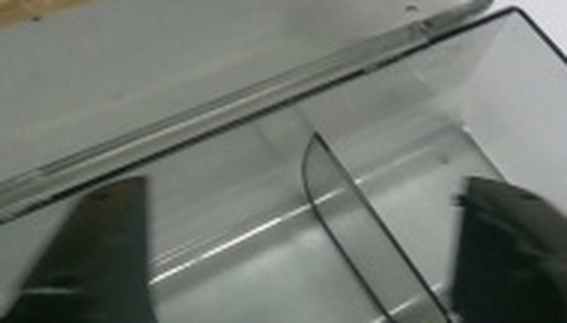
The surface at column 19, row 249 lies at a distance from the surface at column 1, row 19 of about 10 centimeters.
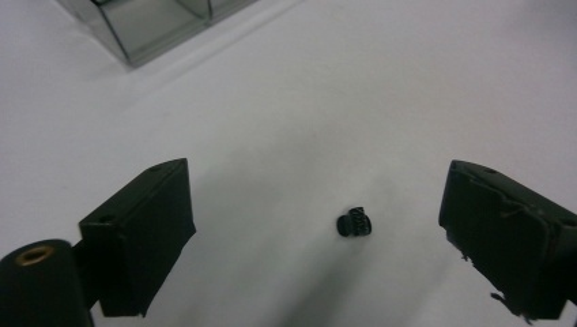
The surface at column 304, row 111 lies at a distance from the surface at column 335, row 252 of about 8 centimeters.
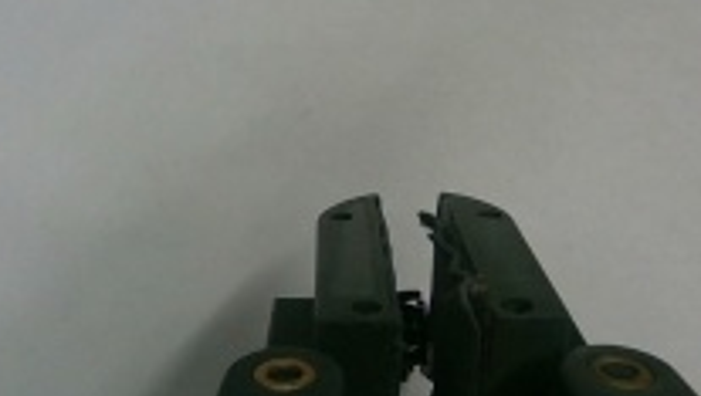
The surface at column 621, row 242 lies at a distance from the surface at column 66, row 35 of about 12 centimeters.
